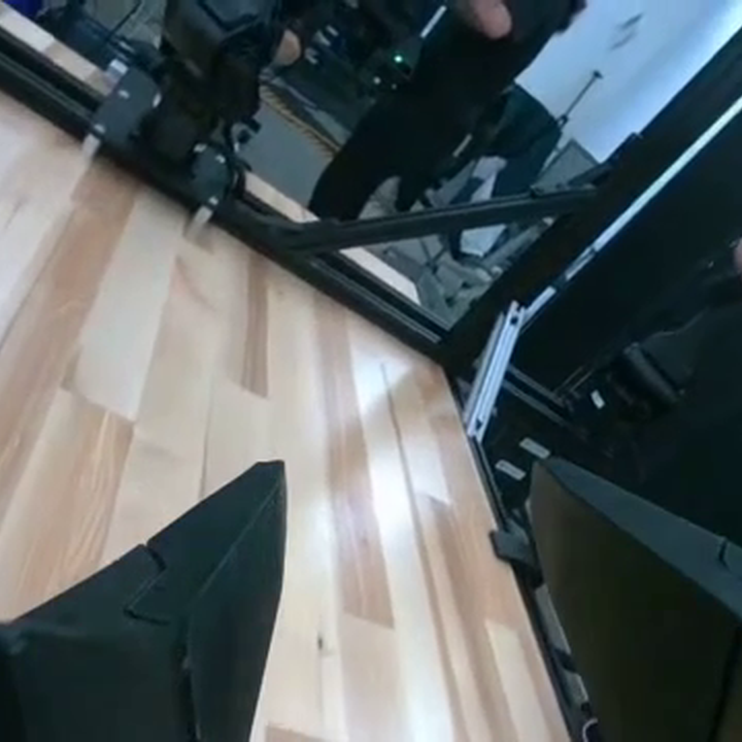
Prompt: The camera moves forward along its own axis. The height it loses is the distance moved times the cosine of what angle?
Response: 66 deg

